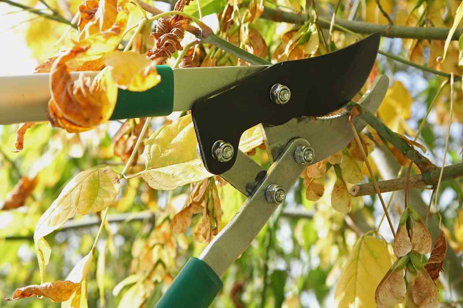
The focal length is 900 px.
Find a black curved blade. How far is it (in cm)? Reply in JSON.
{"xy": [304, 100], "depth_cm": 63.9}
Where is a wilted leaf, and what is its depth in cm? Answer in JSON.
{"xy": [76, 203], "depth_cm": 63.4}
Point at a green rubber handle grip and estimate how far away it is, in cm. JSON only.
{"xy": [147, 98], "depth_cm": 55.3}
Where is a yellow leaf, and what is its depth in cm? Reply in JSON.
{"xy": [181, 154], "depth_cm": 65.4}
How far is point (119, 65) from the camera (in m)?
0.49
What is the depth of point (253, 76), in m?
0.61
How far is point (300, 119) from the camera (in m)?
0.65
